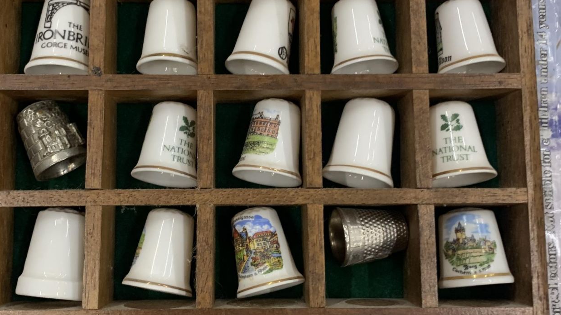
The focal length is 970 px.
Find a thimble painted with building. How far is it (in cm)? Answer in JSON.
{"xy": [263, 253], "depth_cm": 27.9}
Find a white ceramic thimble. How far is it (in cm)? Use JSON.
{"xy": [55, 256], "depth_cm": 28.0}
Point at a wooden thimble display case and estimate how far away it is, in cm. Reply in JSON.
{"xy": [221, 140], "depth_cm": 30.2}
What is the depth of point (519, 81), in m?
0.280
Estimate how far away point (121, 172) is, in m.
0.301
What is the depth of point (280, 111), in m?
0.286
